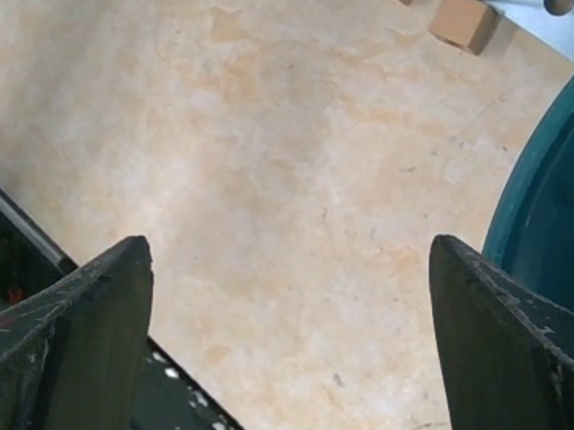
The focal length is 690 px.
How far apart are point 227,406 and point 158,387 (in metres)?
0.063

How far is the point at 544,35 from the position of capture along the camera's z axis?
0.416 metres

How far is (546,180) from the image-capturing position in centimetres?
18.4

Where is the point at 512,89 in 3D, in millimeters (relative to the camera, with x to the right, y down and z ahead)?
(148, -82, 442)

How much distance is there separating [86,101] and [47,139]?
0.182ft

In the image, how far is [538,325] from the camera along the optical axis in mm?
95

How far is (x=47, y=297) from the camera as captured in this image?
0.357ft

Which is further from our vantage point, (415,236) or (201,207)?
(201,207)

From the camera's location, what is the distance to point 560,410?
7.7cm

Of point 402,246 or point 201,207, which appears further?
point 201,207

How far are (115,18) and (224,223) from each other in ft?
0.686

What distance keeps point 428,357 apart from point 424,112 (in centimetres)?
16.6

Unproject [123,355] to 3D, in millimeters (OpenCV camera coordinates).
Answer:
(-29, 25, 127)

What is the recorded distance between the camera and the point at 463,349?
0.396 feet

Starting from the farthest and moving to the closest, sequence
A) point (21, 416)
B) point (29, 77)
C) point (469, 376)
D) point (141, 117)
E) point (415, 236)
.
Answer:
point (29, 77), point (141, 117), point (415, 236), point (469, 376), point (21, 416)

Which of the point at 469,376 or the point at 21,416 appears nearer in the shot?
the point at 21,416

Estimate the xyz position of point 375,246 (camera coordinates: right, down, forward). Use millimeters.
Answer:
(62, 21, 484)

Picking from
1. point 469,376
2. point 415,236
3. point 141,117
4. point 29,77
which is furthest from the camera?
point 29,77

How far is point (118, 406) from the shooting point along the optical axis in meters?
0.126

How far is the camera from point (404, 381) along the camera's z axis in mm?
476

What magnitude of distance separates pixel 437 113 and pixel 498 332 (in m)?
0.382

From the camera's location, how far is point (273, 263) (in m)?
0.520

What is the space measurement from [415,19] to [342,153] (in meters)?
0.108
